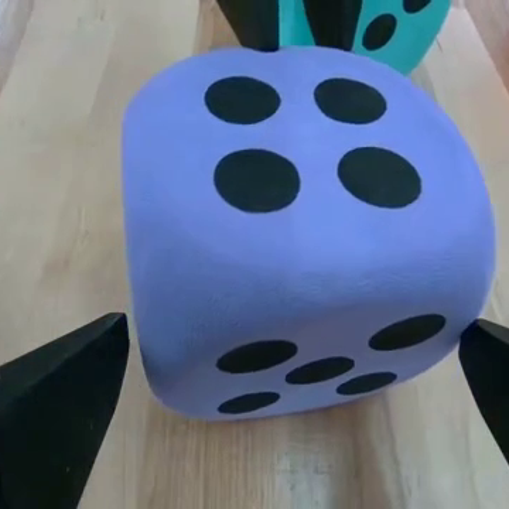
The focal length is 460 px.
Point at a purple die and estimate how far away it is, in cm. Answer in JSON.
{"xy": [307, 209], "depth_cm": 8.5}
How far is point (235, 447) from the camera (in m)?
0.138
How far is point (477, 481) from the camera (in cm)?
13.9
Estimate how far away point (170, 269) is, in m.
0.082
